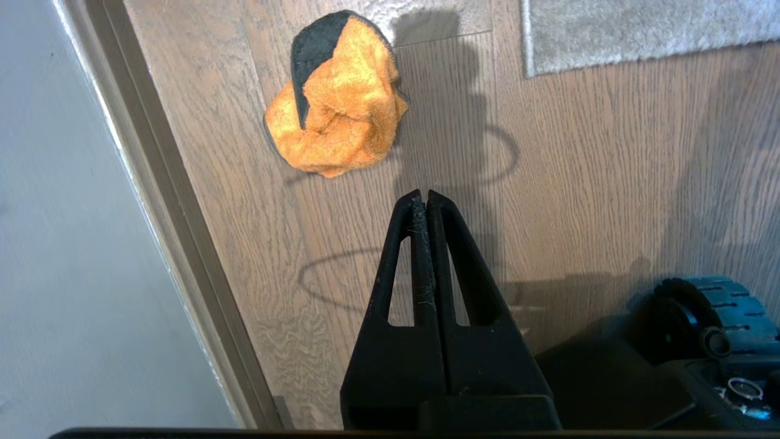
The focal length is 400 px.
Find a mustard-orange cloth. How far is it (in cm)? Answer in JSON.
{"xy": [358, 105], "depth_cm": 38.3}
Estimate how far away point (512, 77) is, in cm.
42.8
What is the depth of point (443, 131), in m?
0.455
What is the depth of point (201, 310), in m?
0.486
